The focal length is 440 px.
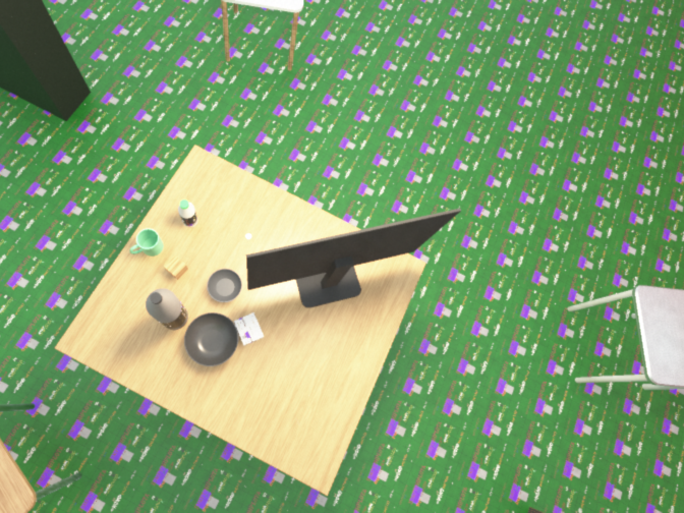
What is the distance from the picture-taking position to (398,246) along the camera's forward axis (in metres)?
1.368

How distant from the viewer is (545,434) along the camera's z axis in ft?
7.546

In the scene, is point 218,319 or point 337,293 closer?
point 218,319

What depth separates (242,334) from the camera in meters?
1.416

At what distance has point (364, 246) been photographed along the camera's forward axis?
4.100 ft

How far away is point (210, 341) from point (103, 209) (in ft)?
4.087

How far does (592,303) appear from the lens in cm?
236.5

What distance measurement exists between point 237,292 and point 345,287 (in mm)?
379

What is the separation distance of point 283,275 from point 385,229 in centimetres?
35.0

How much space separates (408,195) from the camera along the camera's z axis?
8.407ft

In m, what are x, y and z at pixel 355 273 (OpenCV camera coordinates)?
(0.048, 0.060, 1.577)

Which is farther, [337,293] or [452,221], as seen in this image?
[452,221]

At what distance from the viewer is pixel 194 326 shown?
1.394 m

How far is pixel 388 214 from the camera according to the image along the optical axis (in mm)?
2502

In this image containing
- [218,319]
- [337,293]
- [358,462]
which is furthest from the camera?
[358,462]

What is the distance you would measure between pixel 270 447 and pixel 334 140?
178.0 centimetres

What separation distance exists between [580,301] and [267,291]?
6.290 feet

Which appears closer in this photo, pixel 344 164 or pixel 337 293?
pixel 337 293

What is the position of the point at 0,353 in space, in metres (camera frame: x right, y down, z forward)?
(-1.588, 0.454, 1.892)

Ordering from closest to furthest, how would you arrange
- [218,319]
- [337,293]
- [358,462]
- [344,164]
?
[218,319]
[337,293]
[358,462]
[344,164]

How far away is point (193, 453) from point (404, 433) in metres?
1.005

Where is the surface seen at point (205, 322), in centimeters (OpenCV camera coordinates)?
(-45.4, 21.8, 141.3)

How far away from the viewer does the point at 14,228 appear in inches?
81.39
